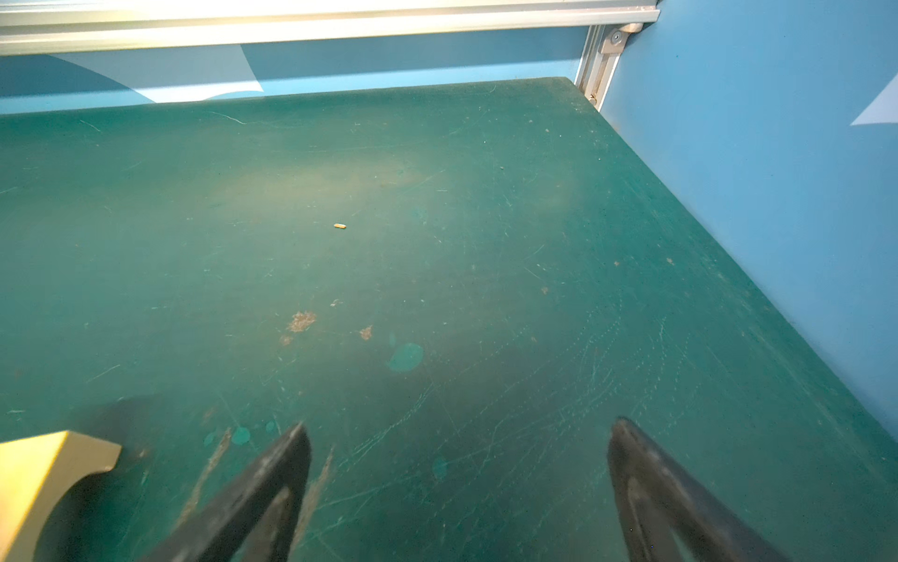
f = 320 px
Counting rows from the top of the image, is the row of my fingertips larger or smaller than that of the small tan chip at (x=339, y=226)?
larger

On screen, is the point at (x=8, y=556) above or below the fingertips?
below

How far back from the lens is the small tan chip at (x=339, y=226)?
0.236 m

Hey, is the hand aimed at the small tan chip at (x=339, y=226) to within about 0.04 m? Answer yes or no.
no

